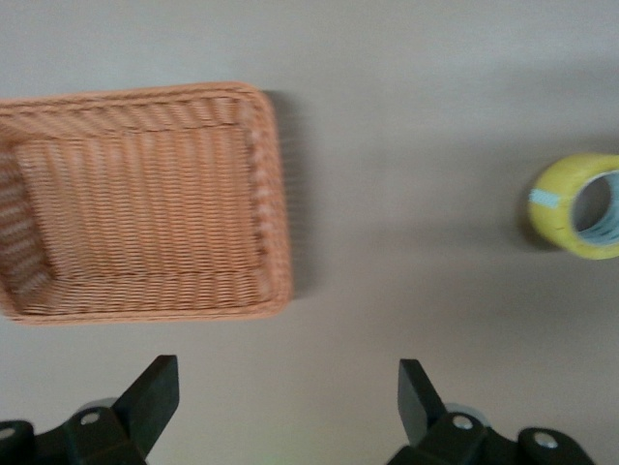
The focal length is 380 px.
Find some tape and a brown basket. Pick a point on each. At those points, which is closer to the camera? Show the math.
Tape: at (555, 193), depth ~ 39.4 cm
Brown basket: at (142, 208), depth ~ 44.6 cm
Compare the depths: 39.4 < 44.6
Closer: tape
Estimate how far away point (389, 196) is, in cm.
43.7
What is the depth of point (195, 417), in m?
0.538
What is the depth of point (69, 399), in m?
0.537
